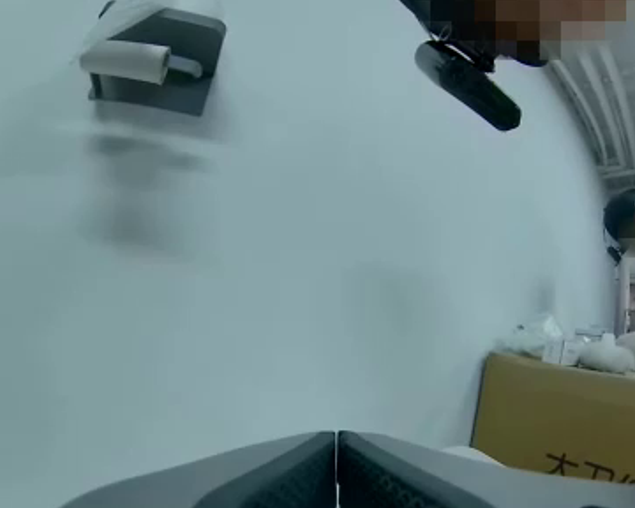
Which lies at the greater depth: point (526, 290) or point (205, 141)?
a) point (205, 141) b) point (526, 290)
b
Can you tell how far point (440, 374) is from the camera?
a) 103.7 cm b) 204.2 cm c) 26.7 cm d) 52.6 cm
d
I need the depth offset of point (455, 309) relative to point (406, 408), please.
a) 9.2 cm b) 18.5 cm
a
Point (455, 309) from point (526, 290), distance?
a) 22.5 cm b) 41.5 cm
b
